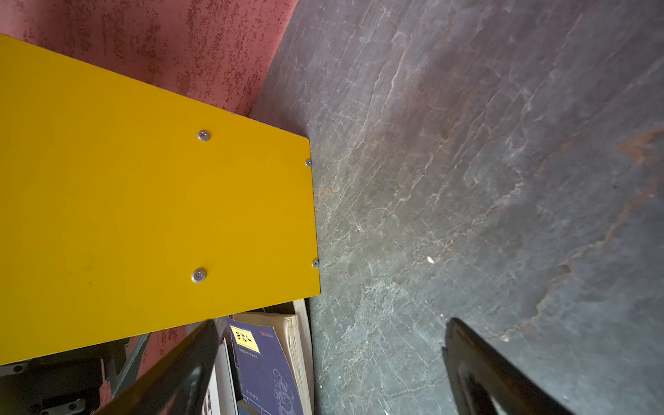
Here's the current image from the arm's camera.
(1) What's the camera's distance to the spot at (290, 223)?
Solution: 11.2in
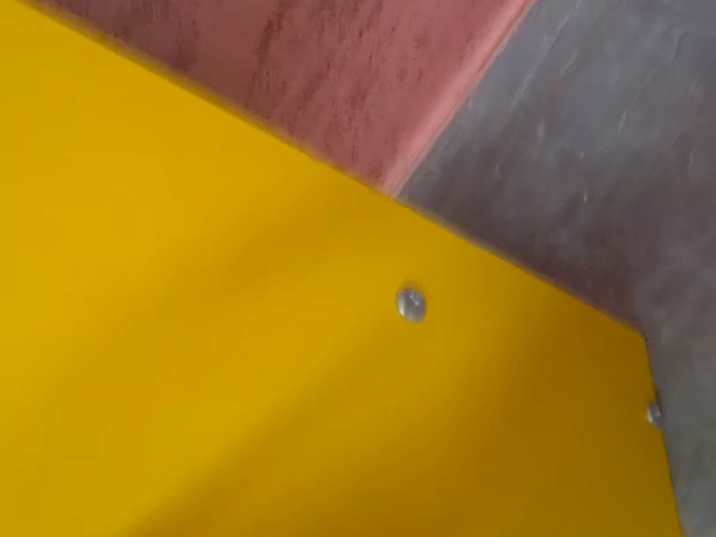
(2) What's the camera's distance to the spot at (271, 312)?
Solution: 5.3in
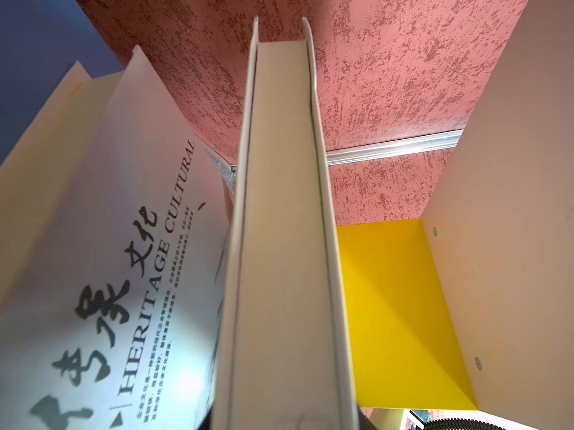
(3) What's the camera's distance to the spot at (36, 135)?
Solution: 4.2in
